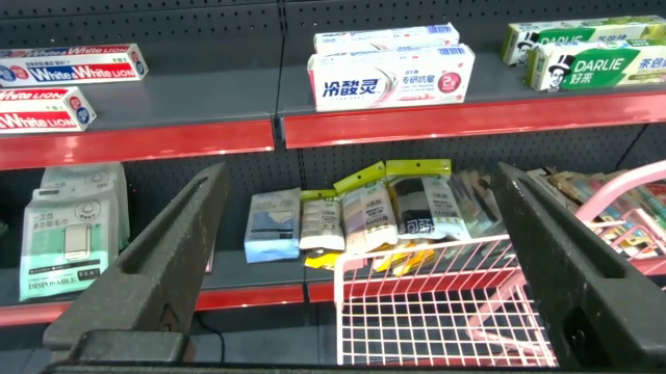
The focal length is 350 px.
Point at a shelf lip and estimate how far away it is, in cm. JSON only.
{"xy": [611, 109], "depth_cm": 45.4}
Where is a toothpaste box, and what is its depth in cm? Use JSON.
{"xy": [96, 63], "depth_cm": 50.0}
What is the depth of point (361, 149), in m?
0.852
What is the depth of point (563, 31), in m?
0.487
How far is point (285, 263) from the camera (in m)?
0.768
